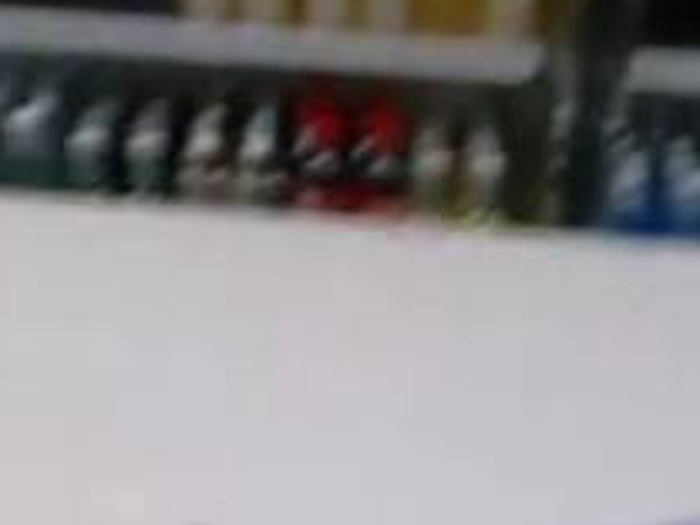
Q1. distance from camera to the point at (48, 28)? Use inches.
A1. about 51.3in

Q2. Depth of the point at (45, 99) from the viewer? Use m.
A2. about 1.469m

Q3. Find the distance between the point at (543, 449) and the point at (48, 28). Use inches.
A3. about 41.0in

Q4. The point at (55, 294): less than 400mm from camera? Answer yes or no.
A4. no

